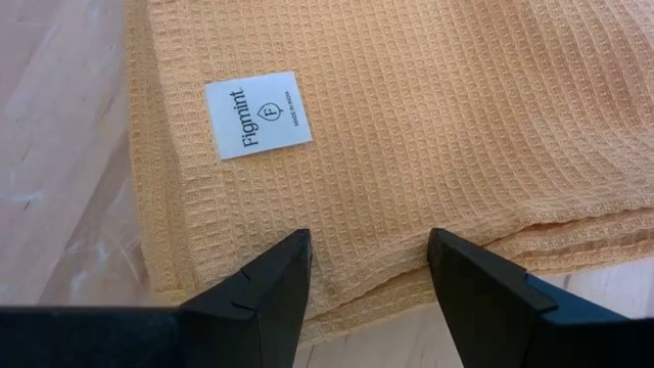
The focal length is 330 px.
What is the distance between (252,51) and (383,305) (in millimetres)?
106

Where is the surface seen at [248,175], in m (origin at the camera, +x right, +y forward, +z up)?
(-0.028, 0.116, 0.005)

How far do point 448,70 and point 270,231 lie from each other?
0.315 feet

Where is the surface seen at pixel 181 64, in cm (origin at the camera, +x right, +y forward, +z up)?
(-5.5, 12.2, 4.6)

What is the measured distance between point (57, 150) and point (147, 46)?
2.11 inches

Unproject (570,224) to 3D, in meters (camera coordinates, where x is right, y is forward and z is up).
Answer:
(0.086, 0.117, -0.013)

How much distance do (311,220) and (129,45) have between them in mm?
100

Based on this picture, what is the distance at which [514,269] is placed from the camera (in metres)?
0.074

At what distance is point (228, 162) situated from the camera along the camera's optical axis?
0.116 meters

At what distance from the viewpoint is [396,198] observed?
0.119 m

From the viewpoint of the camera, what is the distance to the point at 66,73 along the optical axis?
132 millimetres

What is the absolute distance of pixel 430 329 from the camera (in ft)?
0.422

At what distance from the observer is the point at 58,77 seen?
0.430ft

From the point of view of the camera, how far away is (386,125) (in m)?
0.126

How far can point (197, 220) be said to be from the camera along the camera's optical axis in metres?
0.109

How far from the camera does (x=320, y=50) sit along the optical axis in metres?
0.131

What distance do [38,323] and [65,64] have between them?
0.449 ft

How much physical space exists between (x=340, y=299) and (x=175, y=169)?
0.071 metres
